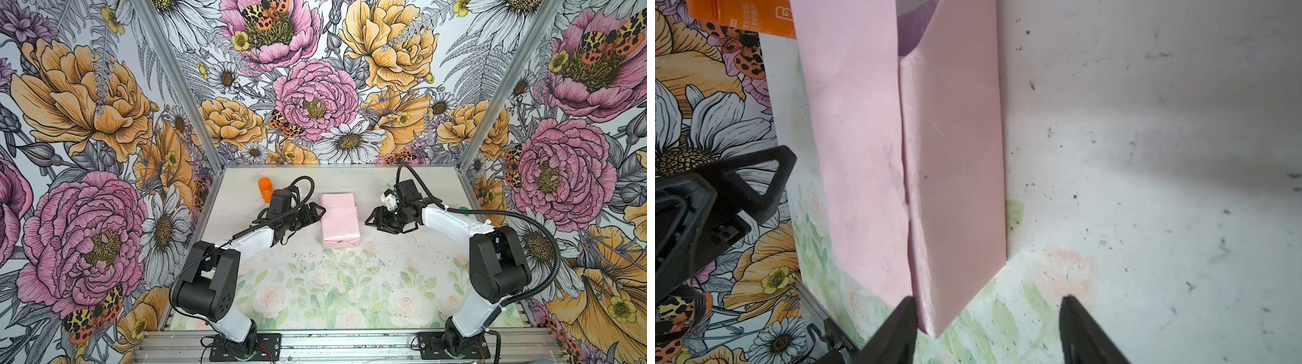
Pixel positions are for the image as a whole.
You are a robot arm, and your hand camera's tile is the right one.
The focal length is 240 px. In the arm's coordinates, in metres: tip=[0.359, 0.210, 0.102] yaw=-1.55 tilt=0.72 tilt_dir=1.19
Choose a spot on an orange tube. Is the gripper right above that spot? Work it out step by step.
Orange tube: at (732, 4)
Where the gripper would land: (1068, 229)
Gap right in the picture ~ -0.389 m
Gap up in the picture ~ 0.194 m
Picture right, in the arm's axes = (cos(yaw), sin(yaw)) = (cos(-1.55), sin(-1.55)) = (0.021, -1.000)
Picture up, in the arm's axes = (-sin(yaw), cos(yaw)) = (1.000, 0.021)
Move = gap right * picture right + gap up * picture up = -0.389 * (0.021, -1.000) + 0.194 * (1.000, 0.021) = (0.186, 0.393) m
Target = tip + move = (0.359, 0.210) + (0.186, 0.393) = (0.545, 0.603) m
Length of the move = sqrt(0.186**2 + 0.393**2) = 0.435 m
Lined up (within 0.02 m)? 0.435 >= 0.02, so no
